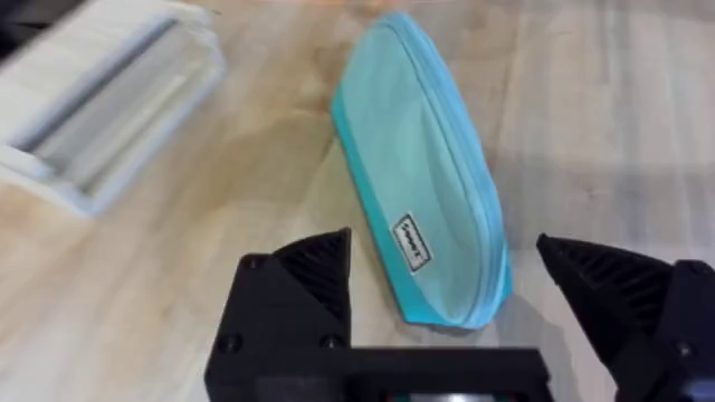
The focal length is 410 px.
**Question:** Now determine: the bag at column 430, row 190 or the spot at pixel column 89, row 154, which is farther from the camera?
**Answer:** the spot at pixel column 89, row 154

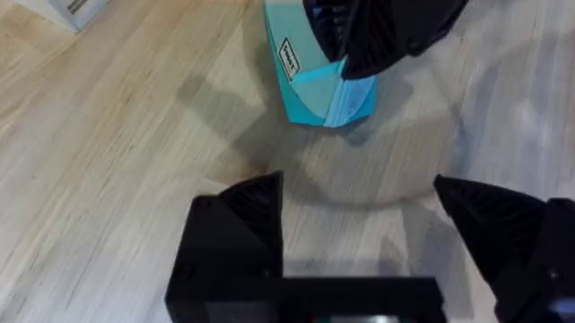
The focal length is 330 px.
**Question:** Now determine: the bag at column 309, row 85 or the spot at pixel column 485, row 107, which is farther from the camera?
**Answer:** the spot at pixel column 485, row 107

